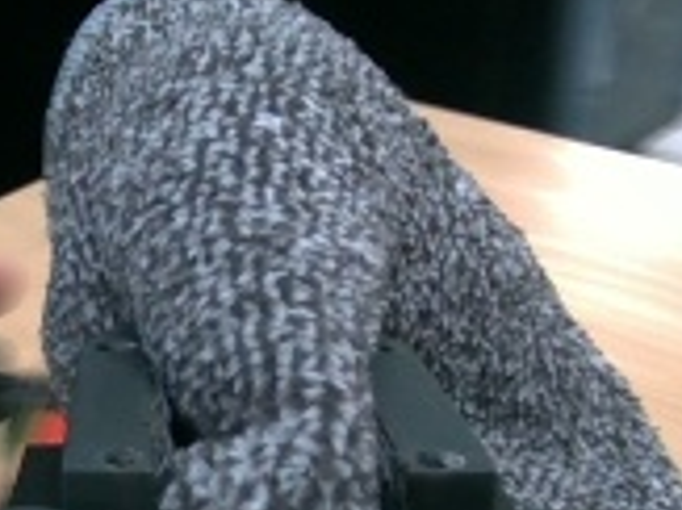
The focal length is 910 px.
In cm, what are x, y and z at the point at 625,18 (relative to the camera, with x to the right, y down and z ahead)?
(49.3, -41.7, 180.0)

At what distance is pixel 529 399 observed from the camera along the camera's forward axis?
127 millimetres

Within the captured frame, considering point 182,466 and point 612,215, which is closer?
point 182,466

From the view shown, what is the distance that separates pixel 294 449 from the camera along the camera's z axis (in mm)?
74

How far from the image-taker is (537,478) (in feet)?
0.41

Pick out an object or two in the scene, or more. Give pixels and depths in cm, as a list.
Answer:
- bunched grey knitted cloth (265, 236): 8.7 cm

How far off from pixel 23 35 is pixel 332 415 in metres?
1.14

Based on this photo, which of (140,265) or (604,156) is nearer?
(140,265)

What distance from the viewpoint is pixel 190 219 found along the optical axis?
3.47 inches

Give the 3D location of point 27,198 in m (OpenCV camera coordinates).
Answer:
(-0.195, -0.036, 0.549)

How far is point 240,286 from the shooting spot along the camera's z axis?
0.274 feet

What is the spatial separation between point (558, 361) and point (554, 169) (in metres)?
0.43

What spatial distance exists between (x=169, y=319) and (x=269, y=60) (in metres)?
0.04

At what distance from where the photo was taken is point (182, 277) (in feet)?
0.28

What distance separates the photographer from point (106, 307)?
95 millimetres

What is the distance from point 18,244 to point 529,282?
0.42 m

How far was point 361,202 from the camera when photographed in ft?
0.32

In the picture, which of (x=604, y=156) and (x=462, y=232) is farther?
(x=604, y=156)
